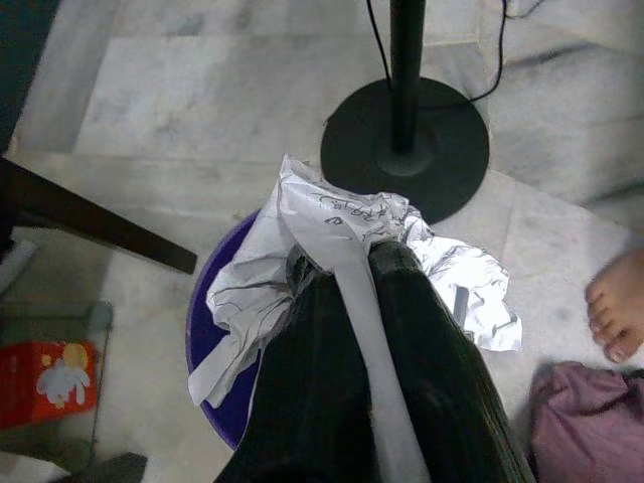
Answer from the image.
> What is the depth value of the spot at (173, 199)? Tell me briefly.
Looks like 774 mm.
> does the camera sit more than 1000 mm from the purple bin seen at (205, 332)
no
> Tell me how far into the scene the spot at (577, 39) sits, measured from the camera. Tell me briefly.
Around 728 mm.
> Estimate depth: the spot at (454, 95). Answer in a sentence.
That's 712 mm.
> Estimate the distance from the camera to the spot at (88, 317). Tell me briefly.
Approximately 733 mm.
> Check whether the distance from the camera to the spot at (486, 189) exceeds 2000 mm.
no
